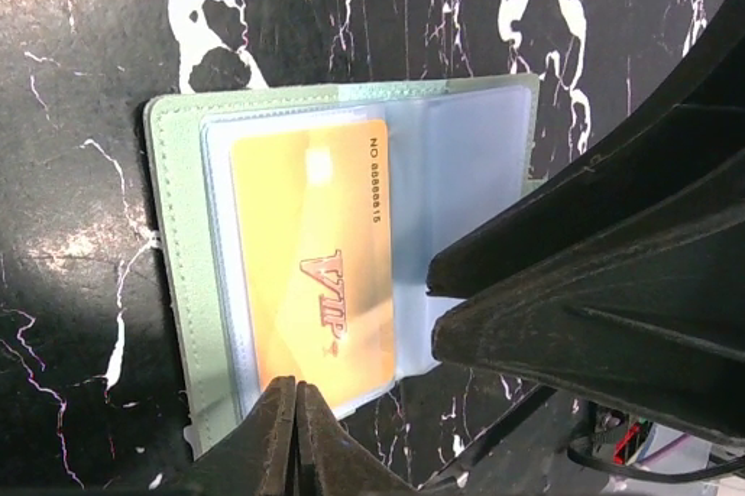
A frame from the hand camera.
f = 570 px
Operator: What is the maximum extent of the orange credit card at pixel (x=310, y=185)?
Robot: I'd put the orange credit card at pixel (x=310, y=185) at 85 mm.
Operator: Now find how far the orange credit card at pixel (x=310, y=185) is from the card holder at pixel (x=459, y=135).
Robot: Just about 67 mm.
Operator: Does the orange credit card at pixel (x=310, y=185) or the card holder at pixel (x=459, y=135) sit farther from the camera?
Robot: That would be the card holder.
